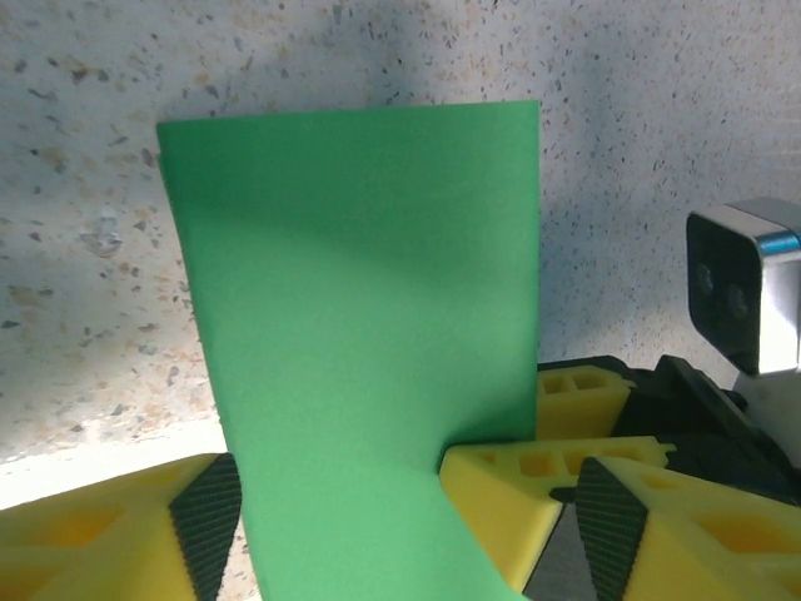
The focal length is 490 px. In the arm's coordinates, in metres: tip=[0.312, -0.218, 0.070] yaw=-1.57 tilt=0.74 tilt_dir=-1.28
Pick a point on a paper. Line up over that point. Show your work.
Paper: at (363, 314)
Spot straight below the gripper: (281, 387)
Offset right in the picture ≈ 0.021 m
Offset up in the picture ≈ 0.018 m
Picture right, in the arm's axes = (cos(yaw), sin(yaw)) = (cos(-1.57), sin(-1.57)) = (0.001, -1.000)
Picture up, in the arm's axes = (-sin(yaw), cos(yaw)) = (1.000, 0.001)
Move = offset right · picture right + offset up · picture up = 0.021 · (0.001, -1.000) + 0.018 · (1.000, 0.001) = (0.018, -0.021) m
Goal = tip + move = (0.312, -0.218) + (0.018, -0.021) = (0.330, -0.239) m
Distance to move = √(0.018² + (-0.021)²) = 0.028 m
Already lined up (within 0.02 m)? 0.028 ≥ 0.02, so no
